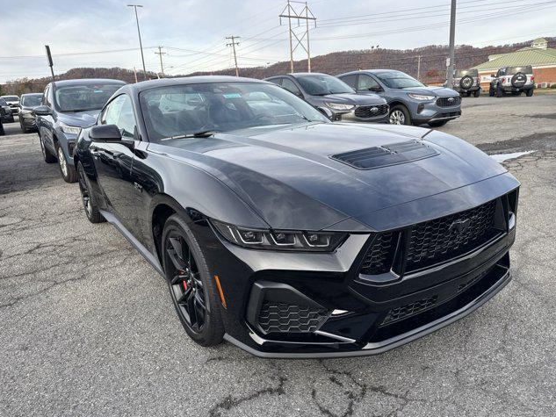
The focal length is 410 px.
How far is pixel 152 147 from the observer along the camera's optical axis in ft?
9.03

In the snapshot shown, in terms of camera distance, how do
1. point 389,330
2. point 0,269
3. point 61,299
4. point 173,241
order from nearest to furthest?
point 389,330 → point 173,241 → point 61,299 → point 0,269

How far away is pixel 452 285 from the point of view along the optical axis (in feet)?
6.20

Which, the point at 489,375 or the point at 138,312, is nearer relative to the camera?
the point at 489,375

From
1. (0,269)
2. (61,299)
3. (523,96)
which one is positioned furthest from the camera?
(523,96)

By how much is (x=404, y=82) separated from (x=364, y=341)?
10.3 m

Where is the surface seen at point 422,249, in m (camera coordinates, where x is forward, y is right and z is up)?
(1.82, 0.65, -0.18)

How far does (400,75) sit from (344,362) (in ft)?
34.7

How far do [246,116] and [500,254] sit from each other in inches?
80.1

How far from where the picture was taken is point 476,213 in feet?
6.53

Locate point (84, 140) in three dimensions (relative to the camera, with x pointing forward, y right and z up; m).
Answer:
(4.27, -2.02, 0.72)

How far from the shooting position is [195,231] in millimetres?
2027

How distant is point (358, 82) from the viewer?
11264 mm

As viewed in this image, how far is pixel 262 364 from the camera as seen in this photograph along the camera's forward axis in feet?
7.12

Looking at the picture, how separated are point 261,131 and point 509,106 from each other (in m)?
16.3

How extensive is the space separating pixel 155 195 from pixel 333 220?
120 cm

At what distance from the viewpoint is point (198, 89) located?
11.0ft

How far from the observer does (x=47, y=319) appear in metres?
2.74

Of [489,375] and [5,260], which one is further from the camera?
[5,260]

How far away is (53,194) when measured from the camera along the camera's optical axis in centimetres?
629

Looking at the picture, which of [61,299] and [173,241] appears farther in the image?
[61,299]

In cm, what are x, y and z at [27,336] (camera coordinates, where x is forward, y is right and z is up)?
(256, -157, -80)

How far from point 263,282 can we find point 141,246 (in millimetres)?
1602
